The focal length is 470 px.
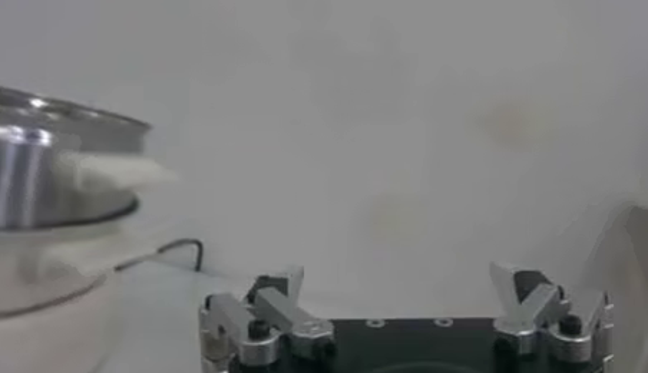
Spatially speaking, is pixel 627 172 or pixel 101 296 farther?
pixel 627 172

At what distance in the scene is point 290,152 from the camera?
722 millimetres

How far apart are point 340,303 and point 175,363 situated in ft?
0.974

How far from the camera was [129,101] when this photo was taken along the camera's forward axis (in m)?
0.768

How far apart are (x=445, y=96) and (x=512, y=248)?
9.88 inches

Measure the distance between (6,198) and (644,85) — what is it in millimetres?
770

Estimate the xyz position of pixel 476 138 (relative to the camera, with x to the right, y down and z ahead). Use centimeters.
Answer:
(22.9, -7.2, 68.5)

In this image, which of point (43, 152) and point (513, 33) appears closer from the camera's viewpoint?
point (43, 152)

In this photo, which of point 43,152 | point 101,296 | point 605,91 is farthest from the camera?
point 605,91

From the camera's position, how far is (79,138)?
0.336 meters

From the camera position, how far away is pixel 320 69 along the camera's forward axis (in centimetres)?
70.8

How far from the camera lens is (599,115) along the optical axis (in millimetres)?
661

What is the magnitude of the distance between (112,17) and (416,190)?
1.796 feet

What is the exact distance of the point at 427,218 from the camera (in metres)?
0.704

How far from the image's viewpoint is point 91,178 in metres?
0.321

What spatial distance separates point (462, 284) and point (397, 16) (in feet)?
1.363

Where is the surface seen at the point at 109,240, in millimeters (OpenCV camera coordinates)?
(-155, 39, 365)

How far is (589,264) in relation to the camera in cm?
67.9

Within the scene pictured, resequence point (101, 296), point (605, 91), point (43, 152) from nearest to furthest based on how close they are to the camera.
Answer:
point (43, 152) → point (101, 296) → point (605, 91)

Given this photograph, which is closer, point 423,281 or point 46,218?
point 46,218

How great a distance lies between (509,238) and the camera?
2.268 feet

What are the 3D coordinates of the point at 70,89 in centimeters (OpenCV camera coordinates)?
(-39.4, -15.3, 77.9)

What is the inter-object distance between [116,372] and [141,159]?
8.00 inches
